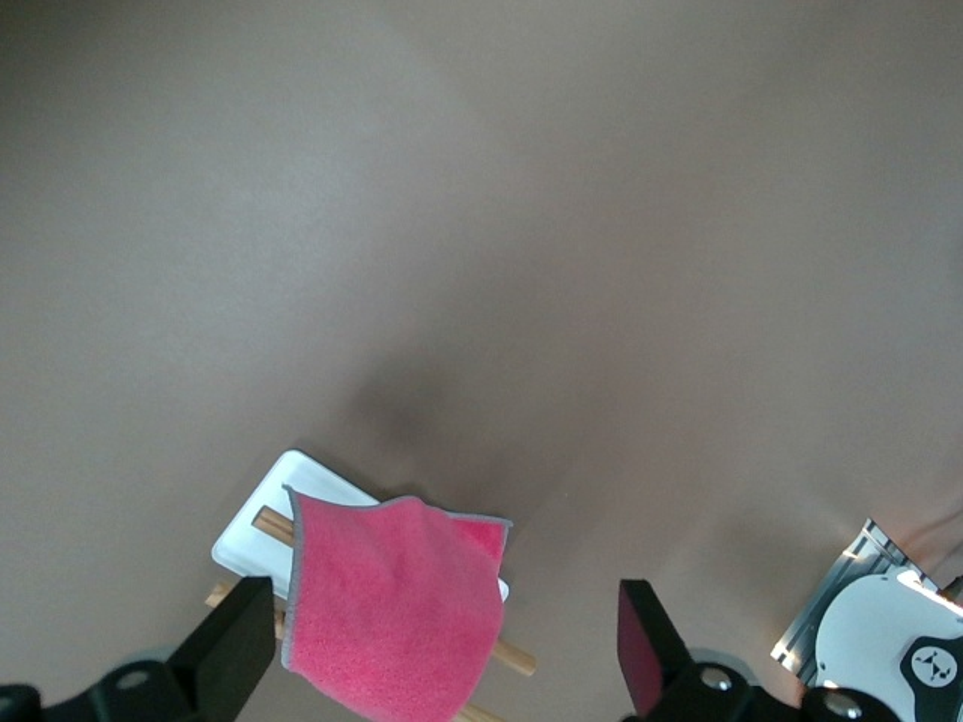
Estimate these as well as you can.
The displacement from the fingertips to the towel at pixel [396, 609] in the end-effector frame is 0.05 metres left, 0.12 metres down and 0.21 metres forward.
